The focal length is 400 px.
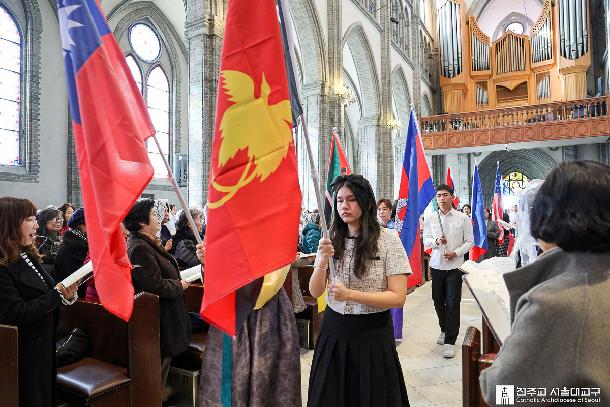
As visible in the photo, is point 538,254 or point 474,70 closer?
point 538,254

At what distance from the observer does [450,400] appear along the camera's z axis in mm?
3076

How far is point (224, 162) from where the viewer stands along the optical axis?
1.67 metres

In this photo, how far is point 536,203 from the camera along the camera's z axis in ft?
3.36

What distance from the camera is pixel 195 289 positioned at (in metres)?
3.34

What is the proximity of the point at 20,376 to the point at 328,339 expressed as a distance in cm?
156

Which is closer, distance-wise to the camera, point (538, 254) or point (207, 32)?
point (538, 254)

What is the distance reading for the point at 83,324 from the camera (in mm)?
2557

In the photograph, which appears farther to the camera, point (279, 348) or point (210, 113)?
point (210, 113)

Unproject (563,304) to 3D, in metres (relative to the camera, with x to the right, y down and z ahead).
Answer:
(0.56, 0.22, 0.86)

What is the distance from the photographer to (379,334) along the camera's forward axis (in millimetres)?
1967

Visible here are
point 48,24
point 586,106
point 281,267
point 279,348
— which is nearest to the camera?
point 281,267

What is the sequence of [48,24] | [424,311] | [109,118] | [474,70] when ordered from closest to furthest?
[109,118]
[424,311]
[48,24]
[474,70]

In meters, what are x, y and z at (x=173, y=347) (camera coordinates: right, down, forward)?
(-0.85, 0.93, 2.56)

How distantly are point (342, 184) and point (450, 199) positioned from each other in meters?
2.70

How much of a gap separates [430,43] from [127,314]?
22445 mm

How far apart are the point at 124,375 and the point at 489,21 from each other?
25.0 metres

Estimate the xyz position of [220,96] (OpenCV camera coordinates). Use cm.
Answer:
(-36, -46, 170)

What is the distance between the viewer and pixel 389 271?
1.97 meters

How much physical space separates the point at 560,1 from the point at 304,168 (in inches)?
548

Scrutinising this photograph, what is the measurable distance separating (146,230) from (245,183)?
125 cm

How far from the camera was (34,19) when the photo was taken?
351 inches

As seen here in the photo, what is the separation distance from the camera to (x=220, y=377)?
7.04 feet
